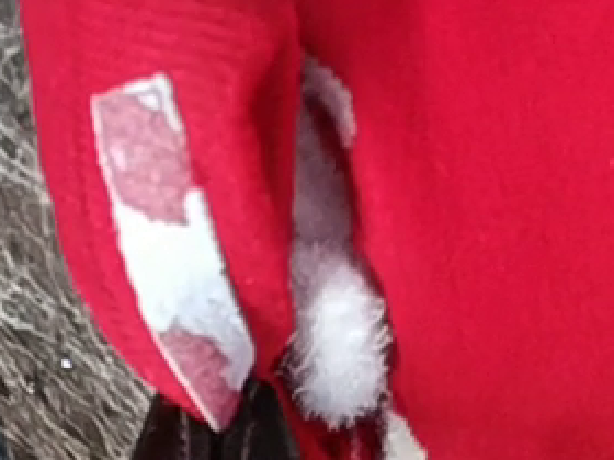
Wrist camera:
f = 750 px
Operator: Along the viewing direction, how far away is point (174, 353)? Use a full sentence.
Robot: The estimated depth of point (174, 353) from the camera is 7.2 centimeters.
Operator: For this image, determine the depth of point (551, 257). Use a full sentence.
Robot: Relative to the camera, point (551, 257) sits at a depth of 7.5 centimeters.
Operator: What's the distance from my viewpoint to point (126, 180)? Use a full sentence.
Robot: The distance between the lens and point (126, 180) is 6.6 centimeters.
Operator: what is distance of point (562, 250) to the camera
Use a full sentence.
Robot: The camera depth at point (562, 250) is 7.5 centimeters.
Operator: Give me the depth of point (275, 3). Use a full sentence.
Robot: Measured from the camera, point (275, 3) is 6.1 centimeters away.
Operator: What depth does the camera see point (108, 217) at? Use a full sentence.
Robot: The distance between the lens and point (108, 217) is 6.8 centimeters.
